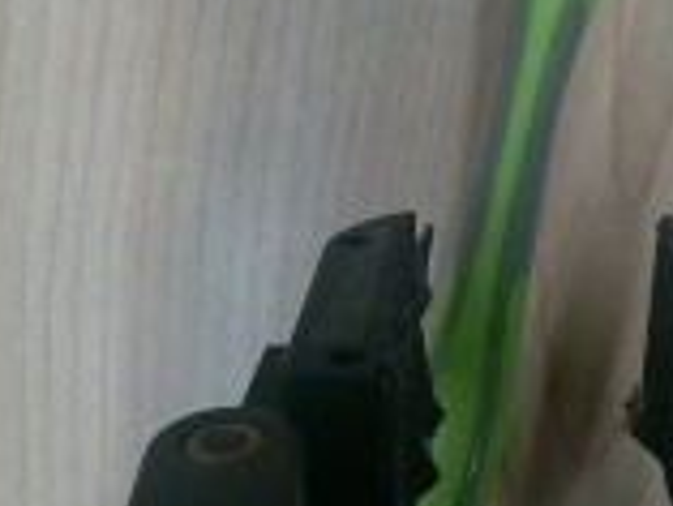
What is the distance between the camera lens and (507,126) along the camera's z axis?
134mm

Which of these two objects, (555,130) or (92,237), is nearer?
(555,130)

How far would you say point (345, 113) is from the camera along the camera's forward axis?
0.147 meters

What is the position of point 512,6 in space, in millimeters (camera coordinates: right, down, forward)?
(26, -36, 136)

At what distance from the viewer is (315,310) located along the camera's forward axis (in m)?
0.086

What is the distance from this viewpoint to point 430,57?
0.466 ft

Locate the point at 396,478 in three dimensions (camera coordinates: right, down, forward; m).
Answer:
(0.005, 0.019, 0.077)

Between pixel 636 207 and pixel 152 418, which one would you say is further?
pixel 152 418

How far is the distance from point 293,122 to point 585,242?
5.0 cm

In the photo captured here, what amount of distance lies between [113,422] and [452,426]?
2.43 inches

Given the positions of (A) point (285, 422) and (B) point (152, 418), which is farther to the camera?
(B) point (152, 418)

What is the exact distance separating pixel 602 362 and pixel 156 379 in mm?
73

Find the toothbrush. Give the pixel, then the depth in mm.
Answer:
[516,207], 131 mm

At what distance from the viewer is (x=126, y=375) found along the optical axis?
16.1 cm

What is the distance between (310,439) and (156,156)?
0.092m

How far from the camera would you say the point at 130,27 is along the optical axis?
0.524 feet

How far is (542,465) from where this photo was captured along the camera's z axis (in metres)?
0.137

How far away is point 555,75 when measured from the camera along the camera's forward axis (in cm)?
13.3
